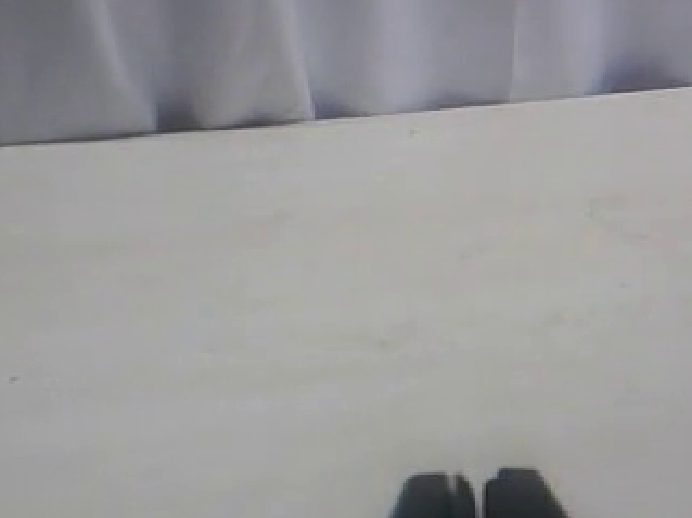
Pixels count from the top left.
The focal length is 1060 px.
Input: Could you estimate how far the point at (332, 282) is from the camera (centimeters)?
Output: 53.4 centimeters.
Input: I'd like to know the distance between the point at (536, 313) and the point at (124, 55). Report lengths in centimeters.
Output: 30.4 centimeters.
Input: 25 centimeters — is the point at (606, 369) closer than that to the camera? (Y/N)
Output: N.
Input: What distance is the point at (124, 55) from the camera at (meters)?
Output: 0.656 meters.
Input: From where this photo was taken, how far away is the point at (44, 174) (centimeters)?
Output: 64.9 centimeters.
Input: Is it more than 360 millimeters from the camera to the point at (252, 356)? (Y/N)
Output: Y.
